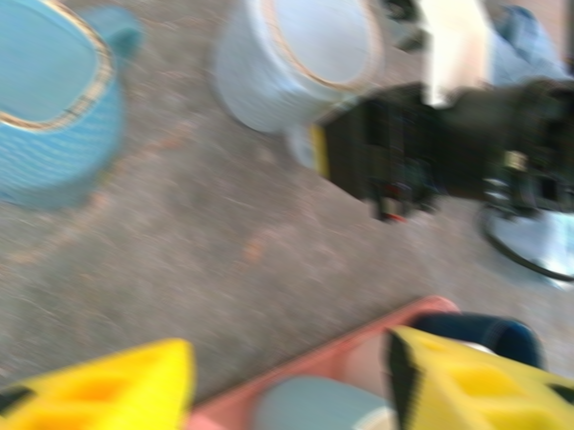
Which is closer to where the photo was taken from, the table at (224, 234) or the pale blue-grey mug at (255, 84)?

pale blue-grey mug

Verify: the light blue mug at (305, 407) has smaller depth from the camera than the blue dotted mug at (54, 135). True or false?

false

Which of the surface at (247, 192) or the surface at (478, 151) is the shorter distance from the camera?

surface at (478, 151)

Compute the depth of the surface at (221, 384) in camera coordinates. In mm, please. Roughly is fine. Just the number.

247

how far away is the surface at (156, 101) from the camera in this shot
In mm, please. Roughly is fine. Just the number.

247

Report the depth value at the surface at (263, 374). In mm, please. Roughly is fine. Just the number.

264

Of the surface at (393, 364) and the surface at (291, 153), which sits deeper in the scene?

surface at (291, 153)

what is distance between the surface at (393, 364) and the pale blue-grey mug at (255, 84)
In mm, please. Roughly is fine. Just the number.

190

